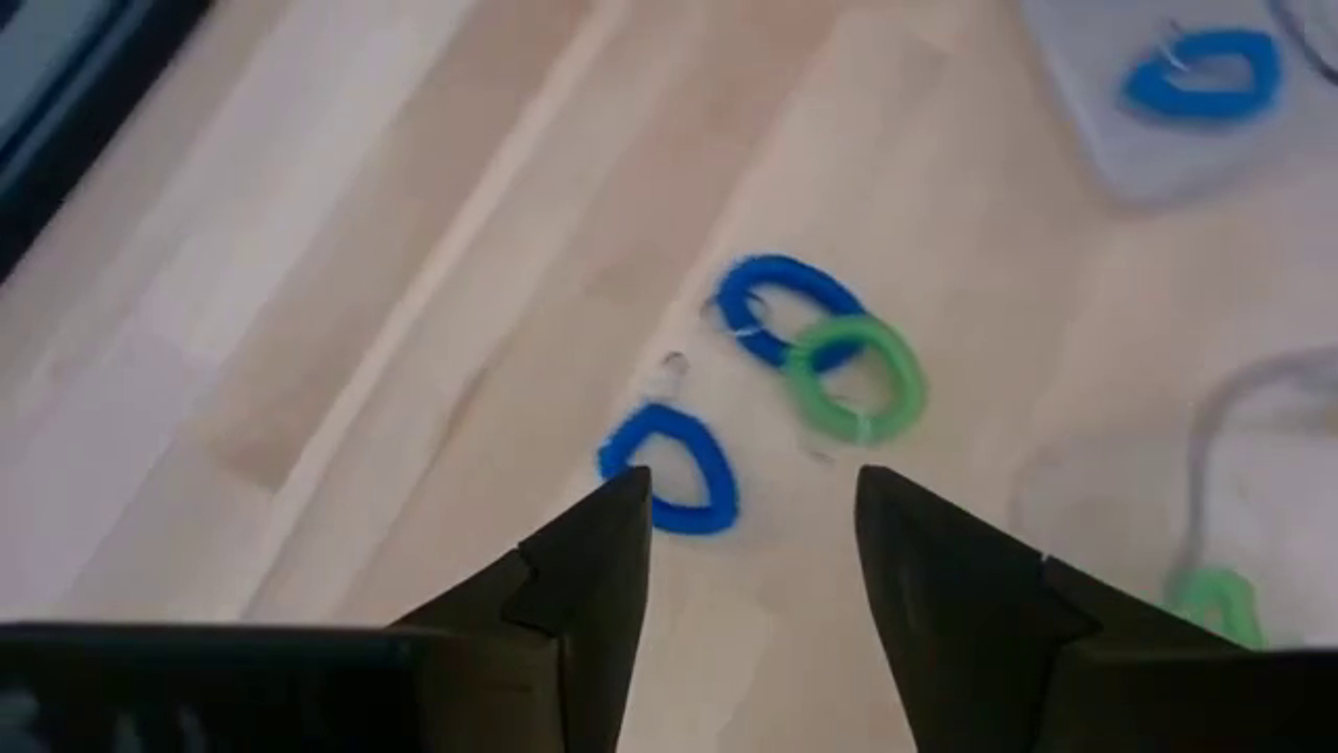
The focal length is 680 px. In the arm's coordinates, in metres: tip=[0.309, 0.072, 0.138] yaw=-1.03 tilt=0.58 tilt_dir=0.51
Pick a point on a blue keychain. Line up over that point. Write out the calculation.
Blue keychain: at (1215, 105)
Going straight down, the gripper lands at: (697, 525)
Error right in the image ≈ 0.211 m
Error up in the image ≈ 0.165 m
Image right, in the arm's axes = (cos(yaw), sin(yaw)) = (cos(-1.03), sin(-1.03)) = (0.515, -0.857)
Image up, in the arm's axes = (-sin(yaw), cos(yaw)) = (0.857, 0.515)
Move = error right × image right + error up × image up = 0.211 × (0.515, -0.857) + 0.165 × (0.857, 0.515) = (0.250, -0.096) m
Target = tip + move = (0.309, 0.072) + (0.250, -0.096) = (0.559, -0.024) m
Distance to move = √(0.250² + (-0.096)²) = 0.268 m
Lined up already (within 0.02 m)? 0.268 ≥ 0.02, so no
